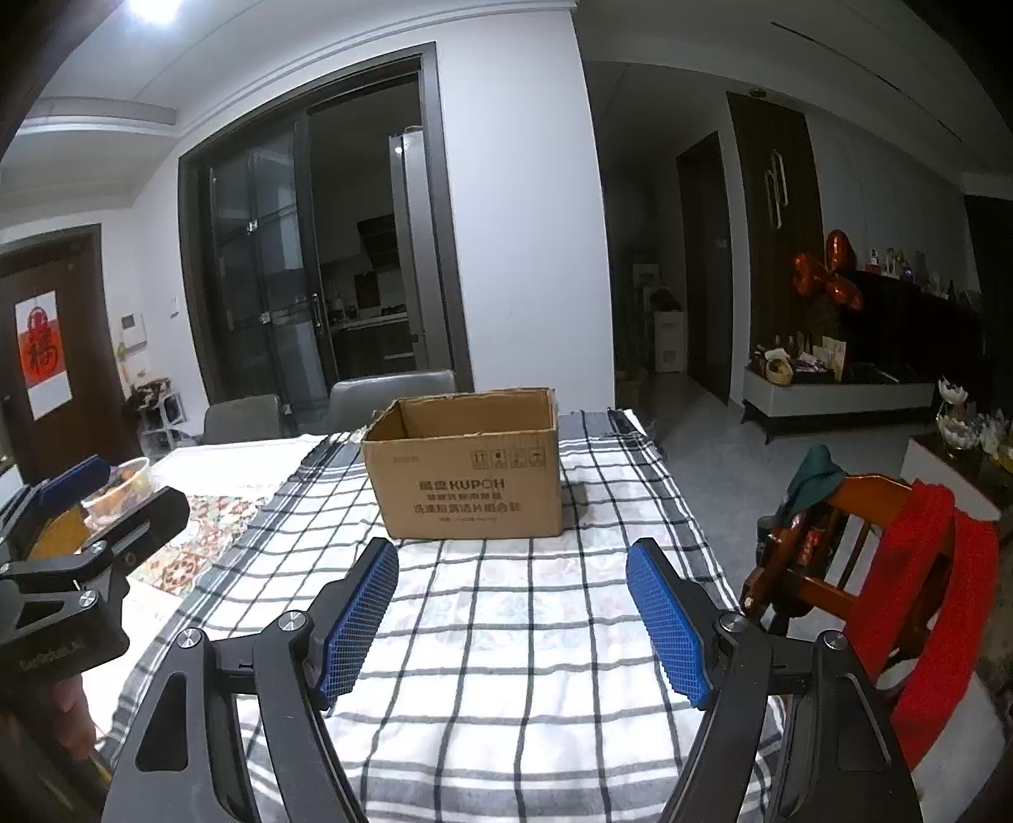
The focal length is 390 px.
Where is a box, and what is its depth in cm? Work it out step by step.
Pixel: (451, 464)
Opposite edges: (367, 470), (558, 461)
Apparent size = sqrt((558 - 367)^2 + (470 - 461)^2) = 191 px
Physical size: about 23.1 cm
Distance = focal length * physical size / apparent size = 390 * 23.1 / 191 = 47.2 cm
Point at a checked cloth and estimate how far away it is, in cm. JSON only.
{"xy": [511, 690], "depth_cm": 29.0}
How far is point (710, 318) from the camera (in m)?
2.840
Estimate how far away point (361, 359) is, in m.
3.603
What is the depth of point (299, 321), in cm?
167.1
